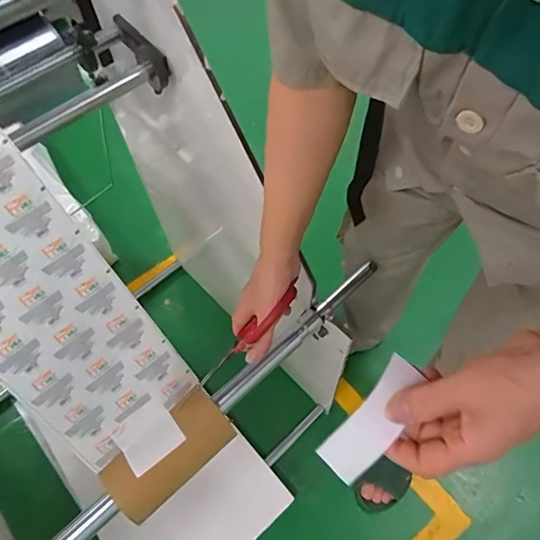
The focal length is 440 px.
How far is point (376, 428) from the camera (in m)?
0.301
